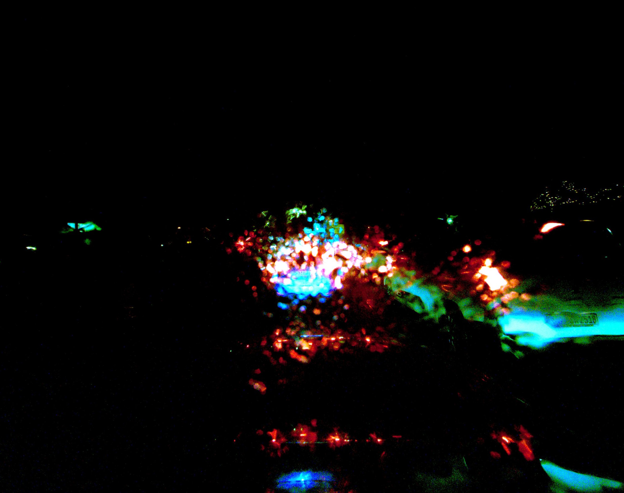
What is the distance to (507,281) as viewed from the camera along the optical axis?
8.70 feet

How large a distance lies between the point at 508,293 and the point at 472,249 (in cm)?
61

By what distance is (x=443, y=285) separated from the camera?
11.4 ft

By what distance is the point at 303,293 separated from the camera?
5.67 m

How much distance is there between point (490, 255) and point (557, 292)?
2.44 ft

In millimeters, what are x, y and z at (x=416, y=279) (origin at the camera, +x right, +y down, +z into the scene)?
(1867, 635, 4366)

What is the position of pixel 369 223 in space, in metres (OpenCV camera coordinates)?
(10.85, -4.25, 47.67)

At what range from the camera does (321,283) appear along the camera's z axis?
5694 millimetres

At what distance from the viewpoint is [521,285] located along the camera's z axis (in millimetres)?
2617

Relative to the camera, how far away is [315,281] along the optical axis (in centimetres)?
569

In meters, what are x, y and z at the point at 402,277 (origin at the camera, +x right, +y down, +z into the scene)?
(1.87, 0.69, 5.10)

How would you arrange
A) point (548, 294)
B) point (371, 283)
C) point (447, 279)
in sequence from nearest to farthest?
point (548, 294) → point (447, 279) → point (371, 283)

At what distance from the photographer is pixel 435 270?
3.69 m

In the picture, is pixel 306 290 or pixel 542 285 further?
pixel 306 290

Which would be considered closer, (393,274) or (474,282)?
(474,282)

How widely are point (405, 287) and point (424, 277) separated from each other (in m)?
0.95

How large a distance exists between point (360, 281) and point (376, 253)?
53.5 inches

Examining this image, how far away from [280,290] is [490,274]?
14.0 ft

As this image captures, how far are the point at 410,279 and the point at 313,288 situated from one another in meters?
2.21

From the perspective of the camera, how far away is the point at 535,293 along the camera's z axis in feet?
8.47

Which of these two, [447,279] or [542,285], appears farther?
[447,279]

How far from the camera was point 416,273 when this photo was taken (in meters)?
4.37

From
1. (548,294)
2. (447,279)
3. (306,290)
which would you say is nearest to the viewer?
(548,294)
